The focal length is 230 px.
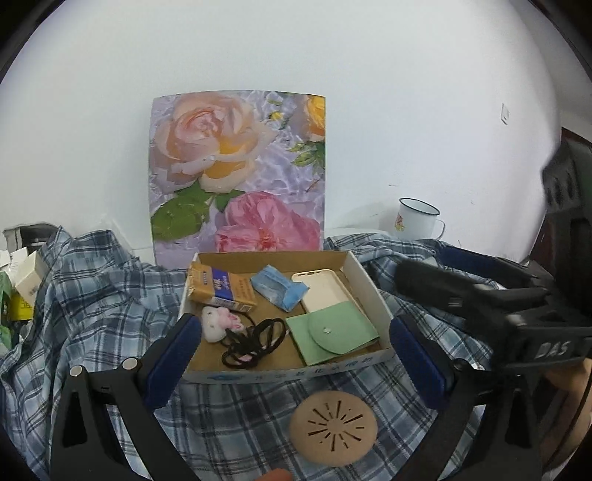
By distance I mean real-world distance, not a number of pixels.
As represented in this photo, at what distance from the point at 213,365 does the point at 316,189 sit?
306 millimetres

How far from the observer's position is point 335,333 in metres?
0.246

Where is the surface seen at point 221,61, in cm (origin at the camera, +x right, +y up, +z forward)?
(-13.2, 33.4, 28.5)

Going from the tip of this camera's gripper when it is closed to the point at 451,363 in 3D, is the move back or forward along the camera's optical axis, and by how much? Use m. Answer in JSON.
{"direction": "back", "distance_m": 0.068}

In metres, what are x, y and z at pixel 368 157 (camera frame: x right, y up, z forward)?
(0.173, 0.218, 0.488)

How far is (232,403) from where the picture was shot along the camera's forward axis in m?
0.180

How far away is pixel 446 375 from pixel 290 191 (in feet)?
1.126

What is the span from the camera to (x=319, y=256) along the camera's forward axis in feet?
1.158

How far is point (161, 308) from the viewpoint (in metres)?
0.253

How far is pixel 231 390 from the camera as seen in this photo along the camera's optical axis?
0.192m

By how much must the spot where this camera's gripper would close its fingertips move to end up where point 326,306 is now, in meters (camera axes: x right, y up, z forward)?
(0.042, -0.044, 0.172)

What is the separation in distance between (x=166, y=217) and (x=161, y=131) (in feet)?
0.469

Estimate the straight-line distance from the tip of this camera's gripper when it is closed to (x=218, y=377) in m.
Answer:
0.124

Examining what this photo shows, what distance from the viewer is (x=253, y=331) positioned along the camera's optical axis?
24.8 cm

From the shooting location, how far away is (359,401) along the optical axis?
179mm

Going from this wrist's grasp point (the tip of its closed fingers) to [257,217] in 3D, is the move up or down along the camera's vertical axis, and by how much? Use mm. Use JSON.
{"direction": "up", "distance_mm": 86}

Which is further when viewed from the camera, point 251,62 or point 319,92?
point 319,92

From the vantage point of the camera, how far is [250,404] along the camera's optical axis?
18.3 centimetres

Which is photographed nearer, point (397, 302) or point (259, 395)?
point (259, 395)

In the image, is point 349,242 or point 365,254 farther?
point 349,242

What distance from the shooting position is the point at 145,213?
1.218 ft

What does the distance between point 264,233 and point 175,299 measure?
0.176 m

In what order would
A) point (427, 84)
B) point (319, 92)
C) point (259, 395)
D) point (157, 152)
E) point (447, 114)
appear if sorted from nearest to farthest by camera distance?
point (259, 395), point (157, 152), point (319, 92), point (427, 84), point (447, 114)

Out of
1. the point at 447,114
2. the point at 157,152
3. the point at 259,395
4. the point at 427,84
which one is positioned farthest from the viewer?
the point at 447,114

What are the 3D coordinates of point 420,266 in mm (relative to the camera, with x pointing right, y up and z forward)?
(59, -8, 96)

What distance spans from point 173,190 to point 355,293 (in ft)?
1.062

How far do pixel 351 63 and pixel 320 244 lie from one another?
400 mm
